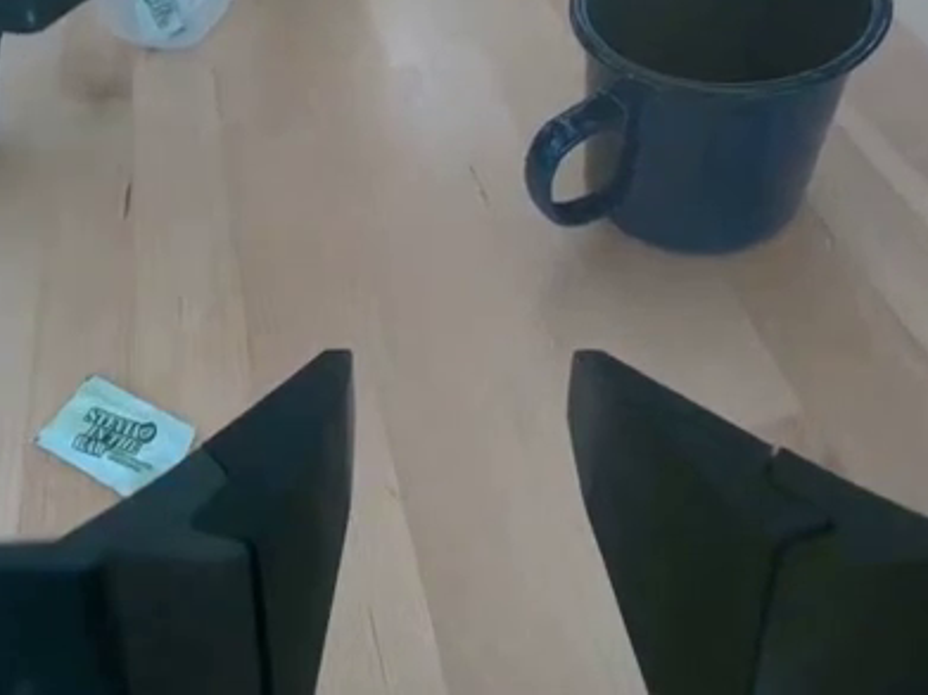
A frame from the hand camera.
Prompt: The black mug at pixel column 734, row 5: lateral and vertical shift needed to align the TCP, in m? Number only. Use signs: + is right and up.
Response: [0.122, 0.047]

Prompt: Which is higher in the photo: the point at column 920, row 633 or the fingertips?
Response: the fingertips

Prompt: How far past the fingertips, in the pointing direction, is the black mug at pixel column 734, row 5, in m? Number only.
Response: 0.227

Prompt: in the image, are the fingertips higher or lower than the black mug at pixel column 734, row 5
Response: lower

